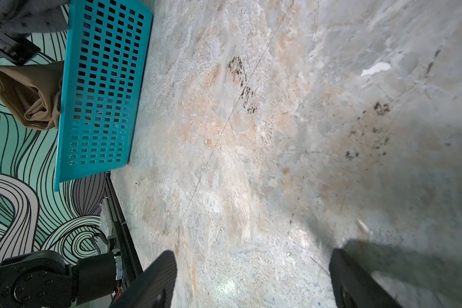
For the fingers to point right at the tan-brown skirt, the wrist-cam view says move up.
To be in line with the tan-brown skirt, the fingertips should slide 0.332 meters to the left.
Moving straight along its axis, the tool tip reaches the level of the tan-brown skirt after 0.241 meters.
